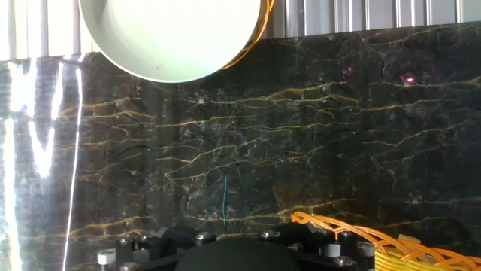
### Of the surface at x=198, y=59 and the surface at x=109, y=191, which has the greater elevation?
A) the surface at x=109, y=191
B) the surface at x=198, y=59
B) the surface at x=198, y=59

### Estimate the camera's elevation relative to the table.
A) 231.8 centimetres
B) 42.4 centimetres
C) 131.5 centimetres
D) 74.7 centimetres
B) 42.4 centimetres

